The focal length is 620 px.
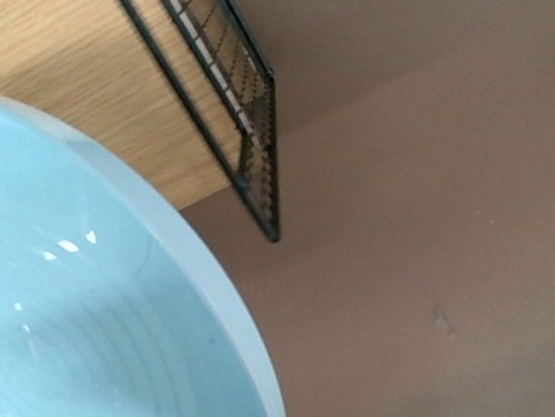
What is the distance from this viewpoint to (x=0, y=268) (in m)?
0.19

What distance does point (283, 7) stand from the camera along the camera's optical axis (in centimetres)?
44.3

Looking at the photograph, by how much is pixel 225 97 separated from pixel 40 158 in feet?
0.50

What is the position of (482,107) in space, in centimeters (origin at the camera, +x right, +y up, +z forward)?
(16.1, 7.9, 47.6)

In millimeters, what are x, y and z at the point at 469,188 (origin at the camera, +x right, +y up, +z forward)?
(162, 17, 508)

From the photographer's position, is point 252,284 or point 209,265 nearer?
point 209,265

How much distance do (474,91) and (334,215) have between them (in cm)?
15.0

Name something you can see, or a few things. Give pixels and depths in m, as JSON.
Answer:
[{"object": "light blue dish", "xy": [5, 333], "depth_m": 0.198}]

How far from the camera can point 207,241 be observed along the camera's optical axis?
0.53 meters

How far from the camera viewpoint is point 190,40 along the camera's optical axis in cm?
29.0

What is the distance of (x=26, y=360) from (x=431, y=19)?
363 millimetres

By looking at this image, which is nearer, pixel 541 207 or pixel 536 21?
pixel 536 21

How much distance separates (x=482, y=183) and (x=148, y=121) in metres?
0.30

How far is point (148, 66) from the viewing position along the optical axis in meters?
0.30

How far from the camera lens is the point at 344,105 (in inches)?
18.69

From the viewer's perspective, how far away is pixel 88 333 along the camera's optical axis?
18.6 cm

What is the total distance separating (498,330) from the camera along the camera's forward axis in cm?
57.8

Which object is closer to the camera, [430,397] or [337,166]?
[337,166]
